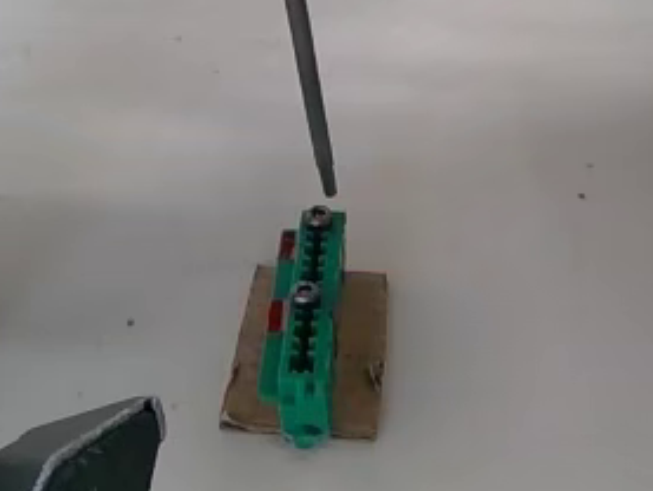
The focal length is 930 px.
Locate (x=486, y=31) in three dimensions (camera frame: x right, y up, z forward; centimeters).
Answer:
(4.4, 5.9, 26.3)

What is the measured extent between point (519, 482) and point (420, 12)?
0.516ft

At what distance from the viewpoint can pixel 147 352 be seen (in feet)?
0.586

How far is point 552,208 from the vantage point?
0.207 meters

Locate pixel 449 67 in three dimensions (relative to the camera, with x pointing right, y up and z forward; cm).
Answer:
(3.2, 4.7, 25.0)

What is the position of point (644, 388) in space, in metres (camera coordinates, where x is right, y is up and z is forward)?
(0.060, -0.027, 0.169)

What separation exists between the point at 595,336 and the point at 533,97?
0.082 meters

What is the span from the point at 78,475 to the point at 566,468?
10.3 cm

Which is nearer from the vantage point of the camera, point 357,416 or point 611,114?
point 357,416

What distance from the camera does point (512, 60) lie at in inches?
9.91

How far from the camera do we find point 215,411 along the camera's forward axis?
0.168 metres

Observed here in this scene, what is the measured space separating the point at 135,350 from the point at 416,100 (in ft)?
0.331

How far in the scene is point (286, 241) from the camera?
0.607 ft

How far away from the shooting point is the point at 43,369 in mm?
176

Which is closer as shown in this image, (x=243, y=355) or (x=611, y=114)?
(x=243, y=355)

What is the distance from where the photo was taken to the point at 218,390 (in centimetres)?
17.2

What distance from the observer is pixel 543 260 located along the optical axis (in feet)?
0.640

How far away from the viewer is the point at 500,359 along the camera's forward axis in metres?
0.175

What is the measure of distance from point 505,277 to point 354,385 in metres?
0.044

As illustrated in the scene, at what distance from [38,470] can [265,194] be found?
0.461 ft

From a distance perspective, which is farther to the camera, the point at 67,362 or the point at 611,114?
the point at 611,114
